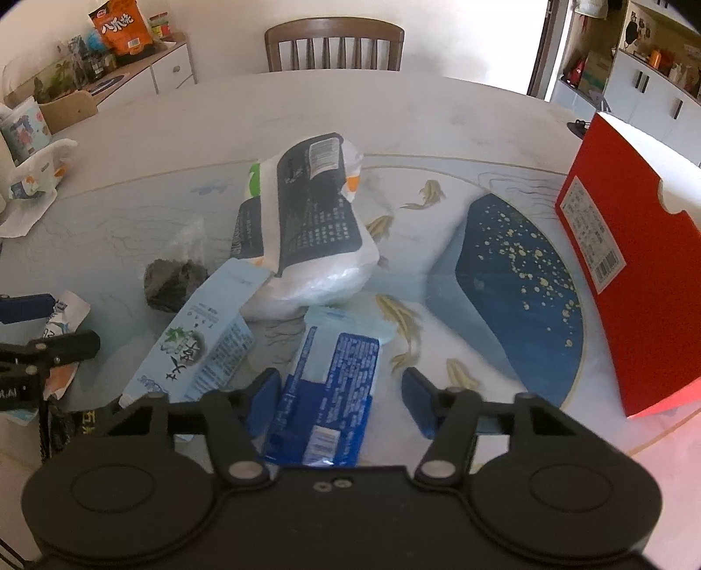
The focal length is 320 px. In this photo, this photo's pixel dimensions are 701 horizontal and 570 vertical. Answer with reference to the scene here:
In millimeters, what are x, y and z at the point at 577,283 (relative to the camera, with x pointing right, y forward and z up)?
(182, 206, 13)

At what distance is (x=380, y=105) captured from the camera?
35.9 centimetres

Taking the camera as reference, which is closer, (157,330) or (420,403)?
(420,403)

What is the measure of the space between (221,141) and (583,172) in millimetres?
356

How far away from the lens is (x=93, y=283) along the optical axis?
20.5cm

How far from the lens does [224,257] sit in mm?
217

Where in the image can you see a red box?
(631, 272)

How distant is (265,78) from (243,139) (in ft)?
0.735

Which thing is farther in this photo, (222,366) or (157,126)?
(157,126)

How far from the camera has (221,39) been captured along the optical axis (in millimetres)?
807

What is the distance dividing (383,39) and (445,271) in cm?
101.2

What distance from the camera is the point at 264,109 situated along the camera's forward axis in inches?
13.95

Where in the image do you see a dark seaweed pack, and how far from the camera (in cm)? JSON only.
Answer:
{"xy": [173, 281], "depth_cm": 17.0}

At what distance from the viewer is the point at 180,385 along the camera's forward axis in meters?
0.132

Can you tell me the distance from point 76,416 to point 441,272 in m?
0.236

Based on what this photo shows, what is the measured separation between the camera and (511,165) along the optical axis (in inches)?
11.58

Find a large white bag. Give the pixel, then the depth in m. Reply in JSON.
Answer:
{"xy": [307, 228], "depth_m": 0.162}

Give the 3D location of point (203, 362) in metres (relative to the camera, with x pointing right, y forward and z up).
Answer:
(-0.064, 0.140, -0.029)

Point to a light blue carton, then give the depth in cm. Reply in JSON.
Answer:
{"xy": [197, 347], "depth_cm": 14.2}

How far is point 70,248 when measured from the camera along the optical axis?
0.229 metres
